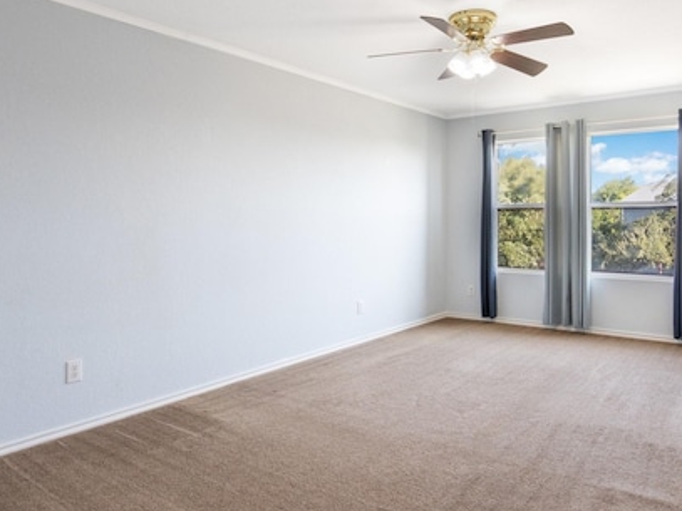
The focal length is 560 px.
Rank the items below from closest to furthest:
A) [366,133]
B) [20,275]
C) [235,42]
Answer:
[20,275], [235,42], [366,133]

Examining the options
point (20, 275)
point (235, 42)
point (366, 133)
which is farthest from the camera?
point (366, 133)

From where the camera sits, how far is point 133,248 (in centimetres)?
366

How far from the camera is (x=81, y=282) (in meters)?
3.44

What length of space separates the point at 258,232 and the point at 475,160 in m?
3.12

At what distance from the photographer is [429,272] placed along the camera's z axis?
21.3 feet

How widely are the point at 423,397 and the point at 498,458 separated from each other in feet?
3.27

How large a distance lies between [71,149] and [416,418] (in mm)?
2572

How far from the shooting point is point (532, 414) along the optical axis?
347 centimetres

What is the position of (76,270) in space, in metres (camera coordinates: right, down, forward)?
(-1.52, 0.08, 3.41)

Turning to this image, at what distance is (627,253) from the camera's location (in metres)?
5.51

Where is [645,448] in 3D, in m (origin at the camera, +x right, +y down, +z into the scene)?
(1.63, 1.03, 2.93)

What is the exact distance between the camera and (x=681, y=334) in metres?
5.10

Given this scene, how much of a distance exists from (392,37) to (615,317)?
375cm

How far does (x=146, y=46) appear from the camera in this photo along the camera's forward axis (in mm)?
3668

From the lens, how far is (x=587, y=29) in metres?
3.50

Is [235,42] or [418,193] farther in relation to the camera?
[418,193]

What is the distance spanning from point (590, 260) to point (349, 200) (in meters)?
2.62

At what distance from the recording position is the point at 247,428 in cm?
340

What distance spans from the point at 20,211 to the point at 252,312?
176 cm

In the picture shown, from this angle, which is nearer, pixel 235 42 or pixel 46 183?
pixel 46 183

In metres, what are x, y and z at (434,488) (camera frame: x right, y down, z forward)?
(0.43, 1.05, 2.60)
